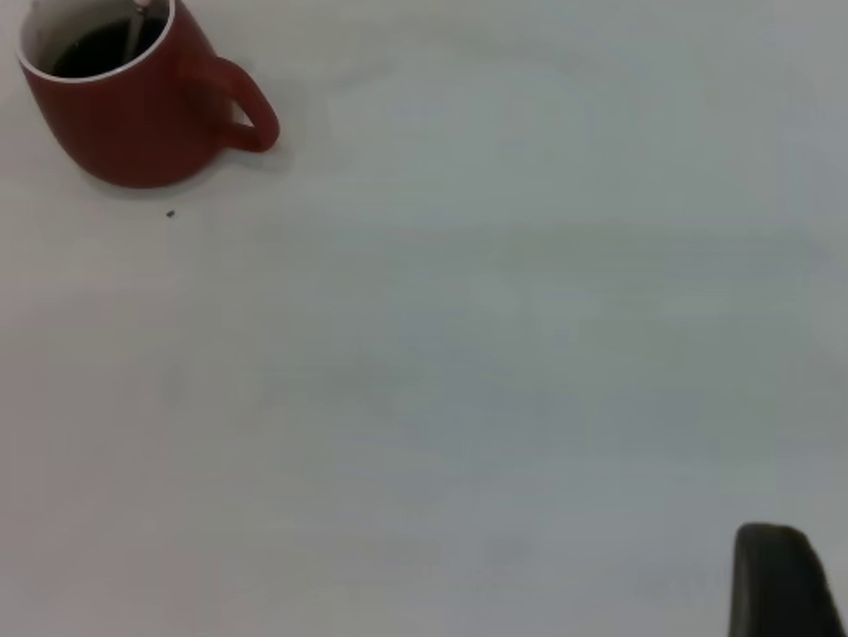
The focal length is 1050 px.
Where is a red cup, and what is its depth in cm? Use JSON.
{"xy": [144, 125], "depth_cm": 53.8}
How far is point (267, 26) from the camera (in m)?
0.637
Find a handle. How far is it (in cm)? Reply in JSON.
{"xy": [217, 73], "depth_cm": 53.4}
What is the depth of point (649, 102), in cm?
60.6
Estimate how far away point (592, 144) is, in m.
0.592
